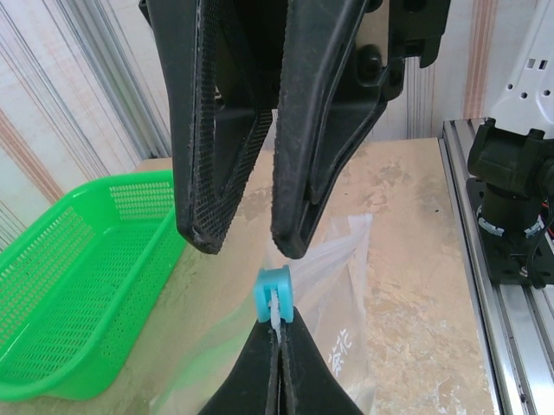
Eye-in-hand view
### Distance from camera to the pale zipper at (277, 316): does it exceed 0.03 meters? Yes or no?
Yes.

### Distance from camera to point (21, 290): does it exceed 0.8 meters? Yes or no?
No.

### Distance from camera to point (158, 245): does it exceed 0.8 meters? Yes or no?
No.

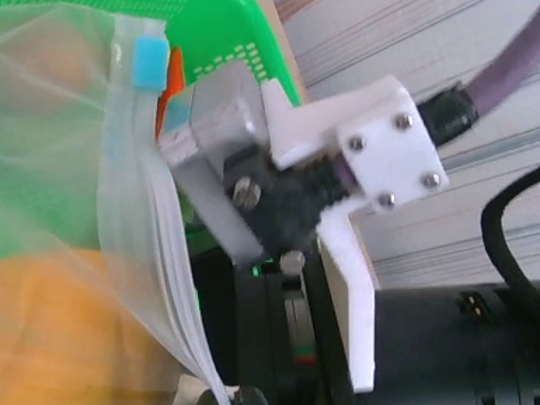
### Distance from camera to point (181, 32): does it exceed 0.3 meters? Yes or no?
Yes.

### Distance from camera to point (431, 76): does it exceed 1 meter? Yes or no?
No.

### Distance from camera to point (222, 216): does it exceed 0.3 meters? Yes or no?
No.

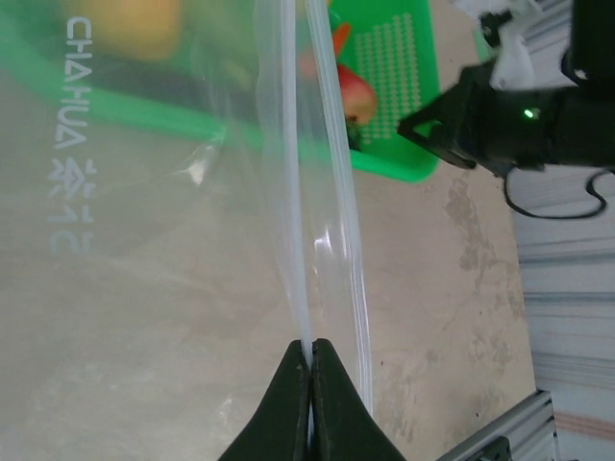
### Distance from camera to point (59, 279): does it exceed 0.2 meters? Yes or no?
Yes.

### Distance from camera to point (53, 95): does it exceed 0.14 meters? Yes or no?
Yes.

### Distance from camera to point (474, 79): does it exceed 0.5 meters? Yes or no?
No.

